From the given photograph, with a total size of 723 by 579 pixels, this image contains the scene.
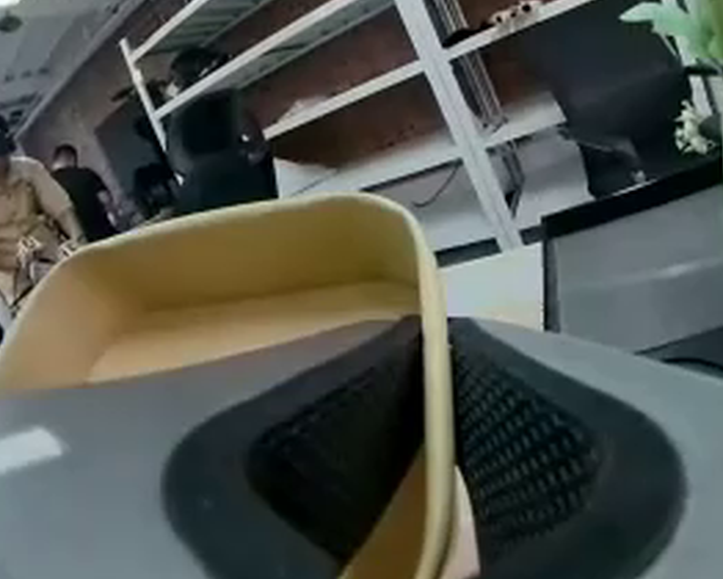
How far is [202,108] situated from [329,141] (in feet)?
6.380

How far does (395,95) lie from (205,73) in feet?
3.967

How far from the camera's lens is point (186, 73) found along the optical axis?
7.633 ft

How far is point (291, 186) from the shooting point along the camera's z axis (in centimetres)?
252.0

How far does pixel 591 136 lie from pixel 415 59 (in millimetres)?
1487

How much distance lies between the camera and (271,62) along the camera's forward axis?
2343mm

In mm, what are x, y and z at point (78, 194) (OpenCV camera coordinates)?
(-2012, -512, 2742)

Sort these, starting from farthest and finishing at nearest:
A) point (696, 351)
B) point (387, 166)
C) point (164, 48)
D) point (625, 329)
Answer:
point (164, 48) > point (387, 166) > point (625, 329) > point (696, 351)

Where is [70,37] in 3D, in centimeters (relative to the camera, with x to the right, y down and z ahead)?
(-324.3, -230.5, 352.9)

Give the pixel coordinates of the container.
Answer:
(172, 304)

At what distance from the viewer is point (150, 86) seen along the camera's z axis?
253.8cm

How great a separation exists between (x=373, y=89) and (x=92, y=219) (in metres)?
2.287

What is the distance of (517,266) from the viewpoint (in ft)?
1.326

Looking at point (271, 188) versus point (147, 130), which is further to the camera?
point (147, 130)

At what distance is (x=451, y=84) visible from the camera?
60.83 inches

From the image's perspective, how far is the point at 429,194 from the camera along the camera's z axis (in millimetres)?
2516

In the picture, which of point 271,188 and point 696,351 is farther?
point 271,188

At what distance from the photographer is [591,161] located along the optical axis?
1131mm
